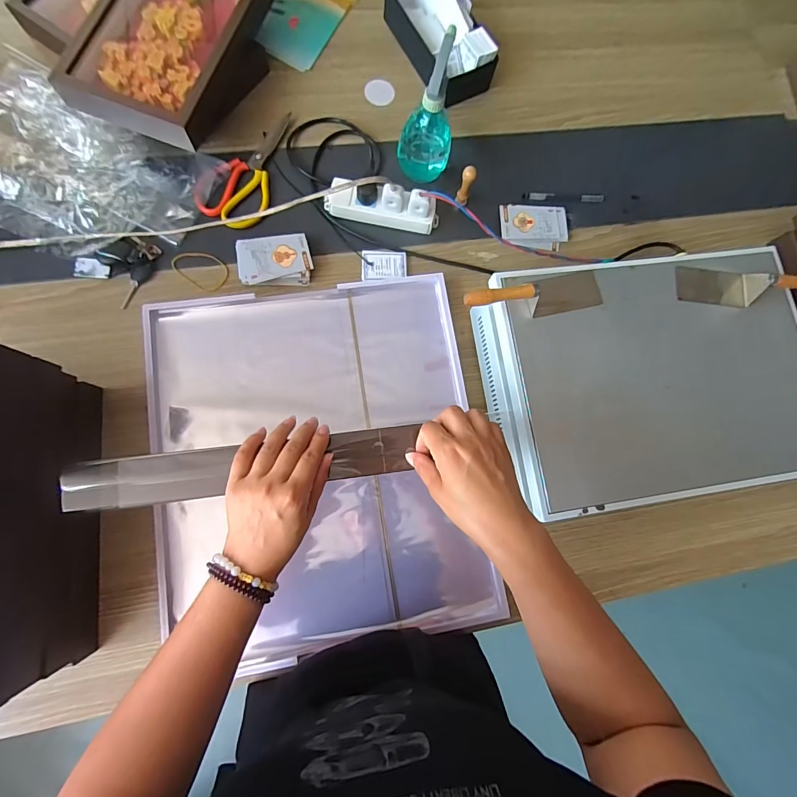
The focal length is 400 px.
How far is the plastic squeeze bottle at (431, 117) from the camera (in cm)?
61.9
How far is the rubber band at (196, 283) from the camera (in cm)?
63.4
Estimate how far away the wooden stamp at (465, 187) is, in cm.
65.9
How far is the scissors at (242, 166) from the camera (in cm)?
66.2
